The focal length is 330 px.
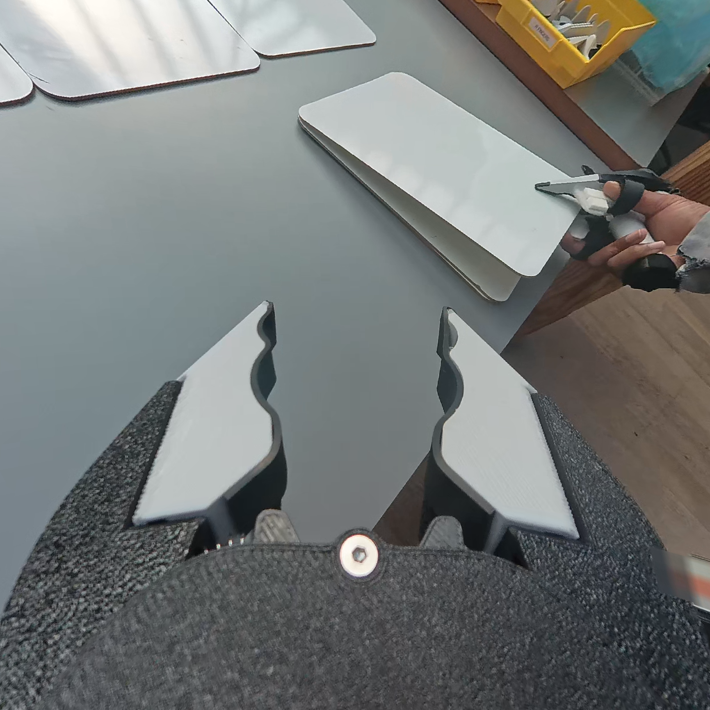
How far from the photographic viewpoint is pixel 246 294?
27.4cm

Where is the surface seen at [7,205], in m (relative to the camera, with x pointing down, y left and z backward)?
(-0.108, 0.249, -0.233)

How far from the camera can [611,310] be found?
174.9 centimetres

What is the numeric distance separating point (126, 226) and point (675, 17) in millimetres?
1039

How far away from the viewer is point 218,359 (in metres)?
0.101

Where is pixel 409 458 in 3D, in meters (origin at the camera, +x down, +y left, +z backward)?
(0.085, -0.045, -0.276)

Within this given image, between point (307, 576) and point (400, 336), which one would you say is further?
point (400, 336)

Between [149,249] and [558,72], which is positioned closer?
[149,249]

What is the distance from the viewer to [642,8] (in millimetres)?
636

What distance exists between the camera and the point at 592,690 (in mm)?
41

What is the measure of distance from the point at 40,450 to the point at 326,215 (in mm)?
288

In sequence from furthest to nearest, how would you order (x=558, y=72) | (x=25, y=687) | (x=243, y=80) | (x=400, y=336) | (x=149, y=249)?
(x=558, y=72)
(x=243, y=80)
(x=400, y=336)
(x=149, y=249)
(x=25, y=687)

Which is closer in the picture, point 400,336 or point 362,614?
point 362,614

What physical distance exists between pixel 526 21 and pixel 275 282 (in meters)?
0.702

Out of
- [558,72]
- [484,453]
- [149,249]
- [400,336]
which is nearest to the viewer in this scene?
[484,453]

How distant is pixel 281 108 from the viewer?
365mm

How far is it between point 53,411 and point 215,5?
1.616 feet

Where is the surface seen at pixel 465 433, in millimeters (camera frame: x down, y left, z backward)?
(18, -26, -78)

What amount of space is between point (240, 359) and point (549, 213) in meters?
0.411

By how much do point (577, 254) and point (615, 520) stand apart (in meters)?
0.447

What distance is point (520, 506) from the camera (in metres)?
0.064

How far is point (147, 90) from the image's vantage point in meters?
0.311

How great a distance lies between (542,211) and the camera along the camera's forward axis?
1.225 ft
